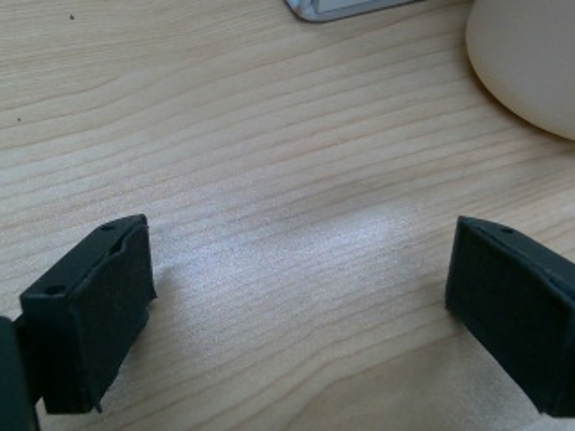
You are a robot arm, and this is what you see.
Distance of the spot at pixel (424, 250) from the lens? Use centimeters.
11.2 centimeters

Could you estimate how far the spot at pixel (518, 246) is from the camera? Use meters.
0.077 meters

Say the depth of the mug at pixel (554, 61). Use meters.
0.116 meters

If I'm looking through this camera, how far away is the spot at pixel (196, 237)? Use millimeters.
109 millimeters

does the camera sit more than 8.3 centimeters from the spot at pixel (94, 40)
yes

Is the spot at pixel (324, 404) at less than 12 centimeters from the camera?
yes

